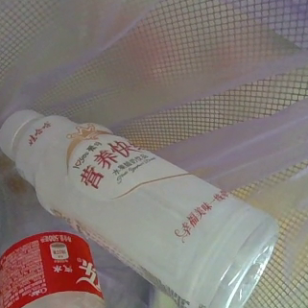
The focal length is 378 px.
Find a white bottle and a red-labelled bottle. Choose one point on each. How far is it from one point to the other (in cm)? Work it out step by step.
White bottle: at (130, 215), depth ≈ 20.2 cm
Red-labelled bottle: at (49, 297), depth ≈ 20.7 cm
Gap across the image ≈ 6.5 cm
Depth gap = 20.7 - 20.2 = 0.5 cm
Straight-line distance = sqrt(gap across the image^2 + depth gap^2) = sqrt(6.5^2 + 0.5^2) = 6.5 cm
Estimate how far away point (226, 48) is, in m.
0.193
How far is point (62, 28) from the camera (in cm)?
20.3
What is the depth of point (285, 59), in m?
0.181
